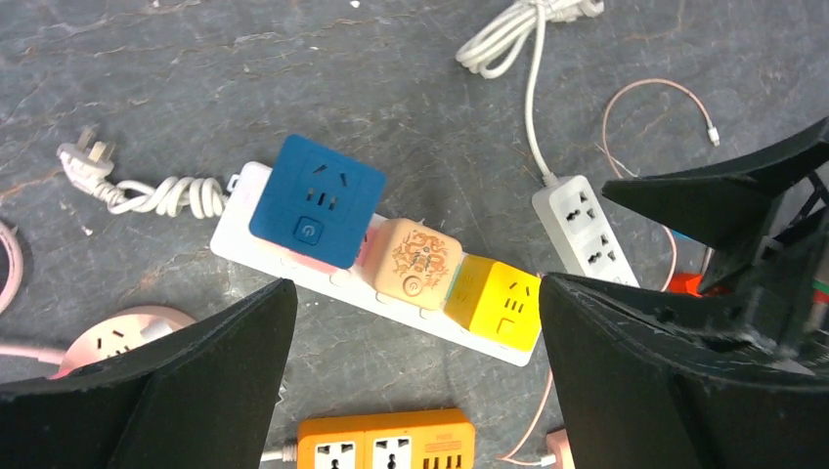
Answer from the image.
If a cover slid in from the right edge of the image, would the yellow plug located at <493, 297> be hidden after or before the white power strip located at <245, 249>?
before
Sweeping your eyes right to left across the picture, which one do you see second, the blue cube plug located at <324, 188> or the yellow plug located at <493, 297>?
the blue cube plug
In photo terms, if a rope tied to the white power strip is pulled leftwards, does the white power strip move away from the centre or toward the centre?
away from the centre
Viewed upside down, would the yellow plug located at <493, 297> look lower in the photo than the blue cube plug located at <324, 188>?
no
